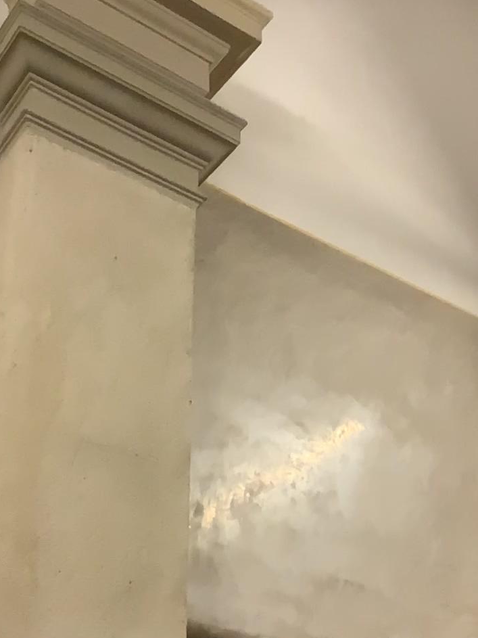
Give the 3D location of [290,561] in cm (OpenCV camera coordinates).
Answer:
(14, 66, 292)

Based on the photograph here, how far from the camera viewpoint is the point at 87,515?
2.37 metres

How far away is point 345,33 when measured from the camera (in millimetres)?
4522

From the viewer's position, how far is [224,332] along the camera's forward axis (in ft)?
10.5

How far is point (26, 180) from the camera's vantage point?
9.12ft

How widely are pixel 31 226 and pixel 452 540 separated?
1.64 m

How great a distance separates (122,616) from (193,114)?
5.05 feet

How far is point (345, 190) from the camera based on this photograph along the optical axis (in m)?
3.95

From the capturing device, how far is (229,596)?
8.99 feet

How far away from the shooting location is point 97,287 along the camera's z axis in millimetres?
2728

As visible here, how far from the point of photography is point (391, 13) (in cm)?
486

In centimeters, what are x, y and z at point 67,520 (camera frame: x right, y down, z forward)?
(-37, 44, 232)

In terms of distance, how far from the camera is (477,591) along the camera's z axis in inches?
131

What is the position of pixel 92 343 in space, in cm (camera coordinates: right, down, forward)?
(-36, 6, 263)

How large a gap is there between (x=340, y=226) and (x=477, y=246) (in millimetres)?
776
